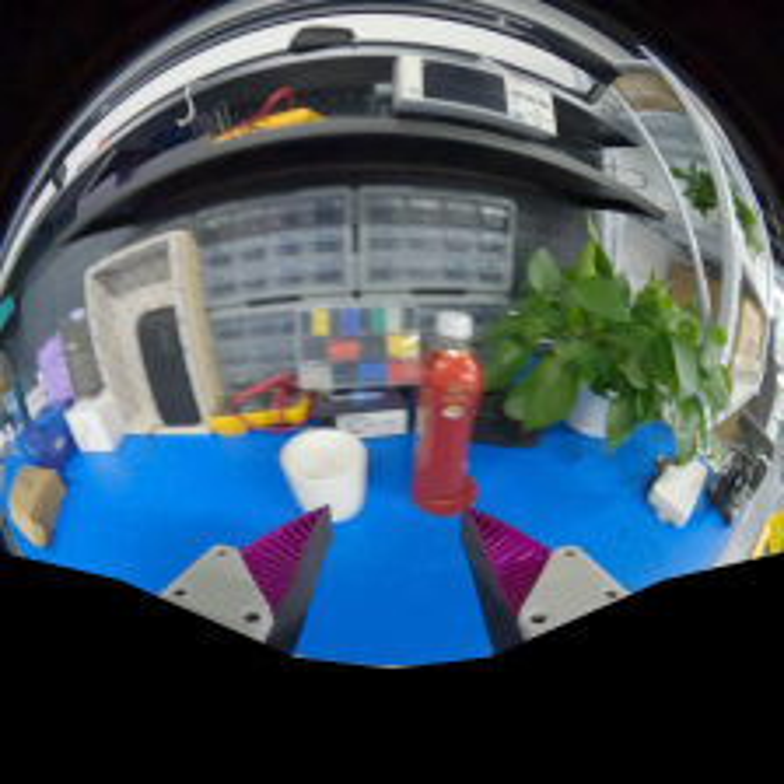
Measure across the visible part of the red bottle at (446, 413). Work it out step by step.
Physical size ≈ 5.1 cm
Endpoints: (423, 412), (475, 416)
Size in pixels = sqrt((475 - 423)^2 + (416 - 412)^2) = 52 px
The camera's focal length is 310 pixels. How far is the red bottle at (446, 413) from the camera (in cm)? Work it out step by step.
Distance = focal length * physical size / size in pixels = 310 * 5.1 / 52 = 30.4 cm
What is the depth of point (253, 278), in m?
0.452
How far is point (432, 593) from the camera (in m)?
0.247
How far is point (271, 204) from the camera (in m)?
0.394
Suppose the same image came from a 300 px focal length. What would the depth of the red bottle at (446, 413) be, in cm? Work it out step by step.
Distance = focal length * physical size / size in pixels = 300 * 5.1 / 52 = 29.4 cm
